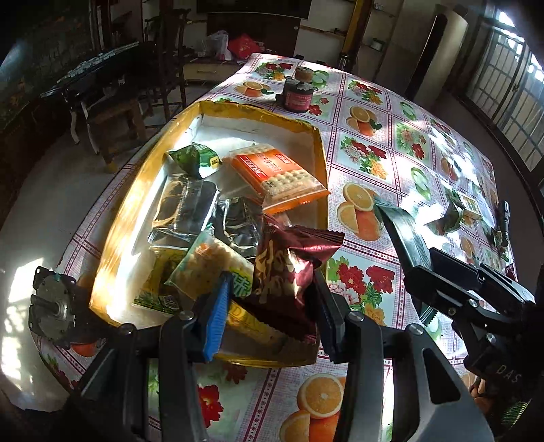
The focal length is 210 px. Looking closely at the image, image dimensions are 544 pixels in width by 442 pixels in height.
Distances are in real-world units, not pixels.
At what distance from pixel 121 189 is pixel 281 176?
0.196 m

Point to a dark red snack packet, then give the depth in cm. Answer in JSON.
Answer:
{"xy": [282, 272], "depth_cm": 9.7}

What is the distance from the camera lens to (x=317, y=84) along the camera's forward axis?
0.412m

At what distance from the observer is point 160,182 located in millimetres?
213

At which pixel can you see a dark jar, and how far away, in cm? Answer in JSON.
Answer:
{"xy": [299, 95], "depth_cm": 32.4}

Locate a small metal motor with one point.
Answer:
[51, 306]

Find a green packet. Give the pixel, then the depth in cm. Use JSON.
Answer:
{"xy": [196, 158], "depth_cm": 21.1}

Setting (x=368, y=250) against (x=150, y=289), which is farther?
(x=368, y=250)

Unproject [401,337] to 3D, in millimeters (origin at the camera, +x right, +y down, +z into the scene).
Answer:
(53, 46, 64)

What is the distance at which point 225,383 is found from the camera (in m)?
0.135

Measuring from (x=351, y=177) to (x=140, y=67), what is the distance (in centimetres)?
174.1

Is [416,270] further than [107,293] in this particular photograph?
No

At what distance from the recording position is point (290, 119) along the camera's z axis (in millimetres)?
274

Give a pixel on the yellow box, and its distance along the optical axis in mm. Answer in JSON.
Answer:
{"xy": [136, 200], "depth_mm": 173}

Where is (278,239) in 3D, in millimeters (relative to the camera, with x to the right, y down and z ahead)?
(5, 8, 106)

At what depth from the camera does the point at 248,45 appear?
4.947 feet

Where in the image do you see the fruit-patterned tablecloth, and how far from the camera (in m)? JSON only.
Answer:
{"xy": [374, 142], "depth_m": 0.344}

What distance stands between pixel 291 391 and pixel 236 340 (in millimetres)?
68

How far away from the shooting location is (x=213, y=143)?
0.885 ft

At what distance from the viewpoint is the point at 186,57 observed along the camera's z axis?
5.354ft

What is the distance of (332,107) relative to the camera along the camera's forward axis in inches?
14.92

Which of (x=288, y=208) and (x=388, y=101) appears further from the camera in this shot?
(x=388, y=101)

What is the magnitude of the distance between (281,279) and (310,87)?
0.360 meters
